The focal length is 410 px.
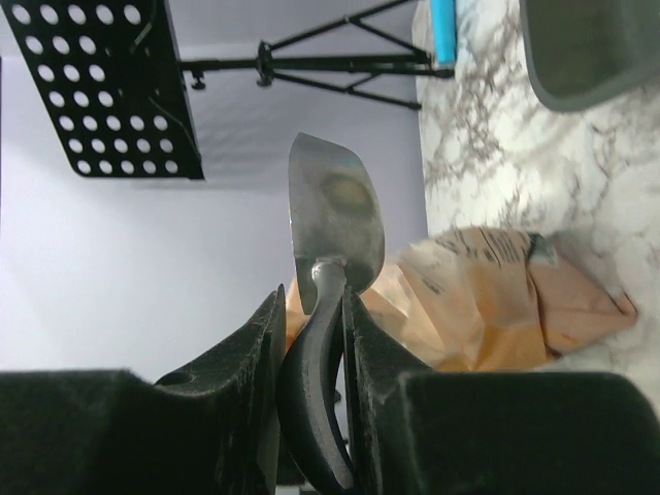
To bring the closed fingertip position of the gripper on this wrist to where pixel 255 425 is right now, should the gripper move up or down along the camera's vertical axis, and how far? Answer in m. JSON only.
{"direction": "down", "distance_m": 0.017}

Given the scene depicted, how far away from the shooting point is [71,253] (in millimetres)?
863

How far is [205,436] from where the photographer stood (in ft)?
0.172

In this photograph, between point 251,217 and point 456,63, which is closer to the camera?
point 456,63

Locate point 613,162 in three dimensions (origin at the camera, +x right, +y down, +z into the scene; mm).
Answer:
(202, -63, 288)

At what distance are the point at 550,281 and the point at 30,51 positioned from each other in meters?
0.832

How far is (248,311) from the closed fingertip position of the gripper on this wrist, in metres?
0.726

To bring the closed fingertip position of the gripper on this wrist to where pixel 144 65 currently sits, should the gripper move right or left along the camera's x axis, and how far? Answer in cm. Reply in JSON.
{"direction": "left", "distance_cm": 29.9}

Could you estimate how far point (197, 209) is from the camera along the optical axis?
2.850 feet

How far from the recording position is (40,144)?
2.901 ft

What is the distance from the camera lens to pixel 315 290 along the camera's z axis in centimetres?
15.8

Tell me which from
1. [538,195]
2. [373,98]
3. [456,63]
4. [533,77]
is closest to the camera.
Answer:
[533,77]

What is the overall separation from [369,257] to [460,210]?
0.489 meters

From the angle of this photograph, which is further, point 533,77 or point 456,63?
point 456,63

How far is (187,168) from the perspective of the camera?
2.526ft

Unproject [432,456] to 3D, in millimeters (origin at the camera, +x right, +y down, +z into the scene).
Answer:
(9, 18, 35)

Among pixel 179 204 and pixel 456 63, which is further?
pixel 179 204

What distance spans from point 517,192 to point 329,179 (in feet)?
1.075

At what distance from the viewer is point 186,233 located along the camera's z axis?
2.834 ft

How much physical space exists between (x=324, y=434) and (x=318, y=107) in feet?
2.847

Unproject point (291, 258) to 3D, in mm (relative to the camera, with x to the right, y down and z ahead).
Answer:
(-87, 18, 857)

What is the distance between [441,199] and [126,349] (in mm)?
705

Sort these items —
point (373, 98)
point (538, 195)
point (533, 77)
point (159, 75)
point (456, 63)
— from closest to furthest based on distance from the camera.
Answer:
point (533, 77) → point (538, 195) → point (456, 63) → point (159, 75) → point (373, 98)

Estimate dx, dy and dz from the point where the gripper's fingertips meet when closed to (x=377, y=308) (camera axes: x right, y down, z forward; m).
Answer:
(0.041, 0.026, 0.165)

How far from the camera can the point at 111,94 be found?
2.273ft

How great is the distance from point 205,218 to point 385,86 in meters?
0.487

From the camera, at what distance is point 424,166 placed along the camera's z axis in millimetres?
827
